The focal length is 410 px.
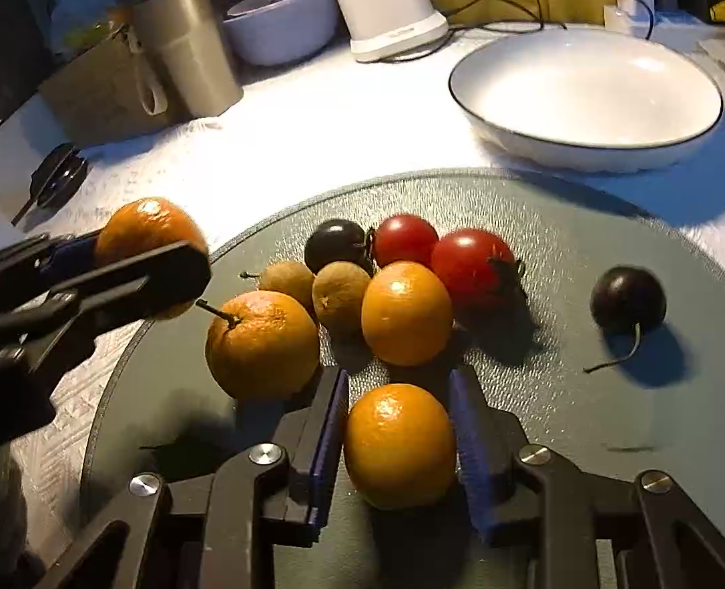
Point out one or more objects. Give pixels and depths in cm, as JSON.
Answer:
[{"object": "small orange", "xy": [399, 444], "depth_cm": 9.5}, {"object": "empty white bowl", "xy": [587, 99], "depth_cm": 21.8}, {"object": "mat", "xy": [703, 367], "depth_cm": 10.8}]

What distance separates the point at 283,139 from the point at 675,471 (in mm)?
313

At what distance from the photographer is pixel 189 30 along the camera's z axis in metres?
0.301

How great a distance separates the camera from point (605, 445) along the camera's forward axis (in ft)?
0.358

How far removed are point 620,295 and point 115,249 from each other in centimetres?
16.7

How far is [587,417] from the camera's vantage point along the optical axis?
0.382ft

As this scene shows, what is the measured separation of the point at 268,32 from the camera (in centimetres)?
35.8

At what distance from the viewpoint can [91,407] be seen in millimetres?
189

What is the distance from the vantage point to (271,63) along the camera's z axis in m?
0.406

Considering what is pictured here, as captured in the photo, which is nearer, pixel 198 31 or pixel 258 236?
pixel 258 236

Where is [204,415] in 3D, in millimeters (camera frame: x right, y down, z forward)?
(-69, 53, 165)

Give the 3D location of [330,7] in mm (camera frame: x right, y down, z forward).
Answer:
(-41, -308, 366)

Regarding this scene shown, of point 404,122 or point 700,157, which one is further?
point 404,122

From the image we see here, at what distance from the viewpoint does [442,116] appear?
258 mm

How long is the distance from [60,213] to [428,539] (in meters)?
0.479

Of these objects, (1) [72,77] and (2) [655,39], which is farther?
(1) [72,77]

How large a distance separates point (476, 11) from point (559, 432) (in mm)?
440

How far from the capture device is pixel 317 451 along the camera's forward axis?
82 mm
